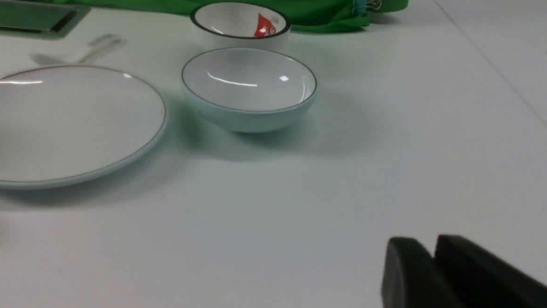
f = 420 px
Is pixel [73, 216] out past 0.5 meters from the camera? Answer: No
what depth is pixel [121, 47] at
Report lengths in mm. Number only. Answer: 516
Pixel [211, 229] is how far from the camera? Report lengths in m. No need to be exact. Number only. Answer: 0.30
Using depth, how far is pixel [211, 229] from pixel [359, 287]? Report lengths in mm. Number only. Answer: 107
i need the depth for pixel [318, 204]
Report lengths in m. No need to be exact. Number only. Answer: 0.33
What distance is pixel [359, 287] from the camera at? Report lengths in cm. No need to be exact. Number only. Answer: 27
